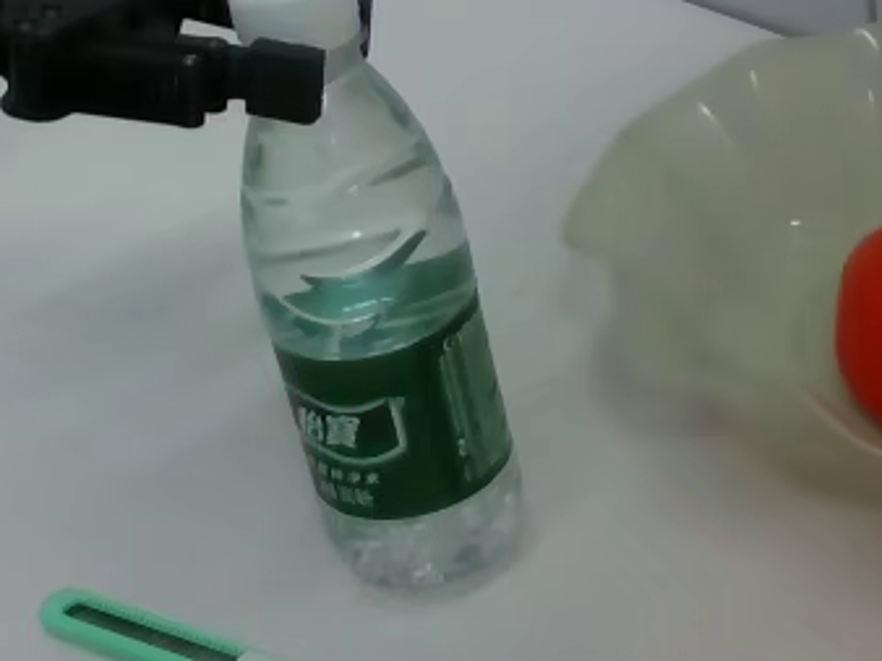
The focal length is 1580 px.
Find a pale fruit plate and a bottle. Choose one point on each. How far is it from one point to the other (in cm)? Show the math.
Pale fruit plate: at (724, 207), depth ≈ 53.1 cm
Bottle: at (358, 259), depth ≈ 40.1 cm
Offset across the image ≈ 13.0 cm
Depth offset = 53.1 - 40.1 = 13.0 cm
Total distance = sqrt(offset across the image^2 + depth offset^2) = sqrt(13.0^2 + 13.0^2) = 18.4 cm
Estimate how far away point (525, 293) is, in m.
0.568
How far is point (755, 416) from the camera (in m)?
0.454
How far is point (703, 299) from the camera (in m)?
0.511
